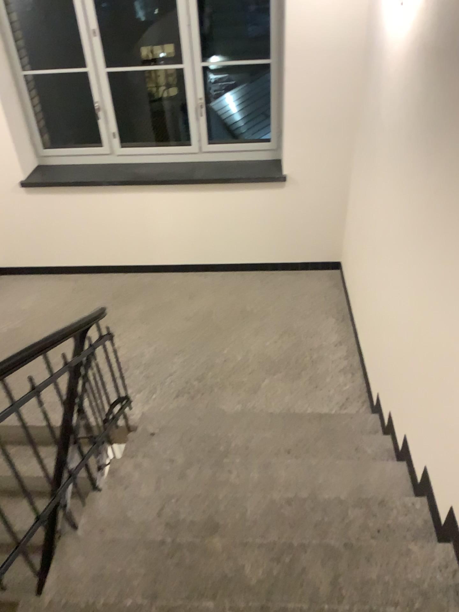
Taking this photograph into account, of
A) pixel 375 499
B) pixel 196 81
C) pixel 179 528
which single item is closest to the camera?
pixel 179 528

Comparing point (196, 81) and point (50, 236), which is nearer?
point (196, 81)

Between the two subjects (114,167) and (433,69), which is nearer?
(433,69)

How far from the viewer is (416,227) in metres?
2.44

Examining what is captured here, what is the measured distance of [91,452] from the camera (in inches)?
111

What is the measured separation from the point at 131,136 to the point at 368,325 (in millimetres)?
2773

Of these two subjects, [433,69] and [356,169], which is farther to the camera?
[356,169]

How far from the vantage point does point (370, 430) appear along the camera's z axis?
3008mm

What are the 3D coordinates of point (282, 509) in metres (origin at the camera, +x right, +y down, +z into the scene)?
(0.24, 0.95, 2.27)

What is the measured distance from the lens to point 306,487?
7.99ft

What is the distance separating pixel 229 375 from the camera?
380 centimetres

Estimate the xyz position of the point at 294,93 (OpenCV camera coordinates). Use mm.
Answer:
(517, -1624, 3969)

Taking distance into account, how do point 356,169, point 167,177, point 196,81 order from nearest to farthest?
point 356,169 → point 196,81 → point 167,177

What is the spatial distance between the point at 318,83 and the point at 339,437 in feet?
8.77

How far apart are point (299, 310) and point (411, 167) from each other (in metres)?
2.08

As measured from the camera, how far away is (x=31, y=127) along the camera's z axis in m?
4.53

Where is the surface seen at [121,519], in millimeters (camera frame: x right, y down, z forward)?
(-473, 973, 2236)

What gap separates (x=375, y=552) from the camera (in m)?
1.96

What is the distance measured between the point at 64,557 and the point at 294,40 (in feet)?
11.8

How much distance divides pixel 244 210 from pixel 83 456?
275cm

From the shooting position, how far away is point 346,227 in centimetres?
448

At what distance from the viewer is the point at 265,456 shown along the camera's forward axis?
2713mm

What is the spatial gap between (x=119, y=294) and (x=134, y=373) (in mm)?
1090
